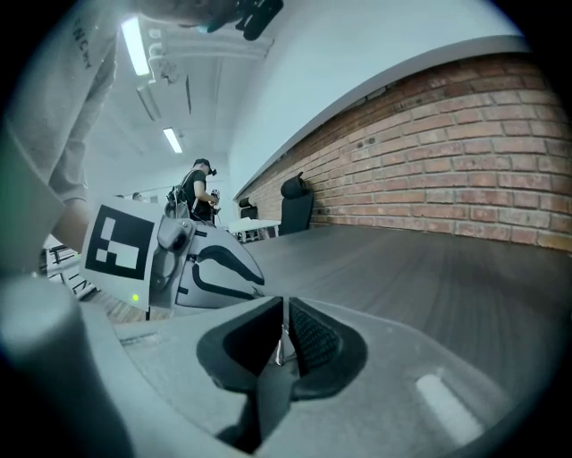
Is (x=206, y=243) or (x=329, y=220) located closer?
(x=206, y=243)

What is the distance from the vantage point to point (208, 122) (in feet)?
7.505

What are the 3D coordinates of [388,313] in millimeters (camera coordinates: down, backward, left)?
(116, -140, -138)

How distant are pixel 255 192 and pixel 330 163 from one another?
5.874 feet

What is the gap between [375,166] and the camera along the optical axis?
567mm

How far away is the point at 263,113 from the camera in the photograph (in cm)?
122.6

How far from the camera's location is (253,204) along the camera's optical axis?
2.597m

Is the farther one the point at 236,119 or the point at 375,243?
the point at 236,119

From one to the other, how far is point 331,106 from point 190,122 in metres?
3.241

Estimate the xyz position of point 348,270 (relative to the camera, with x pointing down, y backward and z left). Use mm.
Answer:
(93, -275, -134)

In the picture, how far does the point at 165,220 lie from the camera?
113mm

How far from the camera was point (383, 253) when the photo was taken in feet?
1.053

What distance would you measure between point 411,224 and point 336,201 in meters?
0.464

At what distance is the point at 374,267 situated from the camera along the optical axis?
26.6cm

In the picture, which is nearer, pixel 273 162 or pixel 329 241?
pixel 329 241

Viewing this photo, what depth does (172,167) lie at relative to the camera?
3136 mm

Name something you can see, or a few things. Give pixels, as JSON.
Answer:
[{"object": "grey worktop", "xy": [430, 260]}]

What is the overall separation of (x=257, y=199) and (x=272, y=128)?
1.327m
